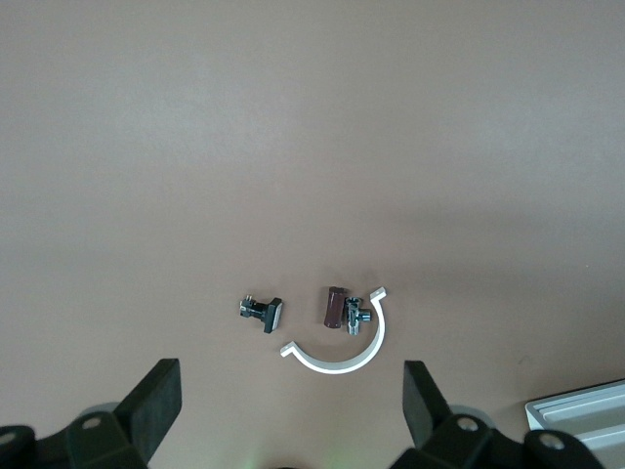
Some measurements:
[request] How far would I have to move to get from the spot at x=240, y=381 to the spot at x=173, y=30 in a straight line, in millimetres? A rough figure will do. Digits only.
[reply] 566
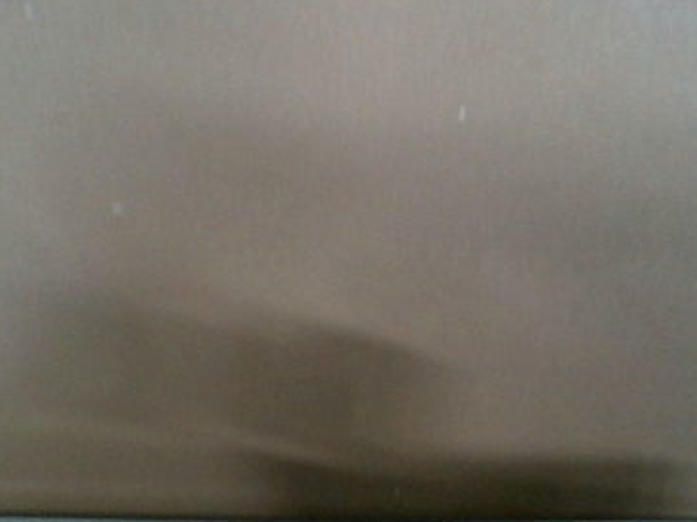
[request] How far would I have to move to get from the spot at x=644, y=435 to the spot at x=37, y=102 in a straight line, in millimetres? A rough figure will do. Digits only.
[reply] 173
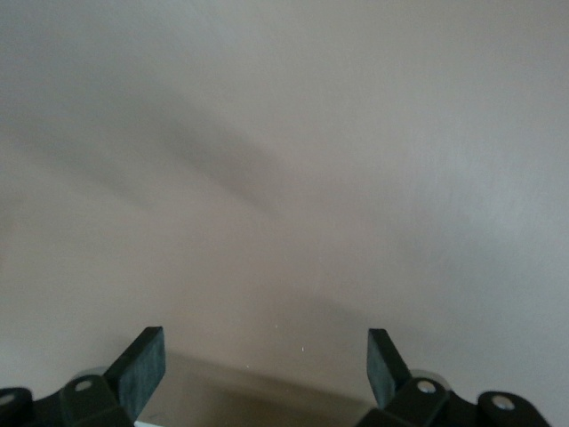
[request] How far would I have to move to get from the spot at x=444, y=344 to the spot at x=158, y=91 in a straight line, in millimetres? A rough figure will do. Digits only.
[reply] 332
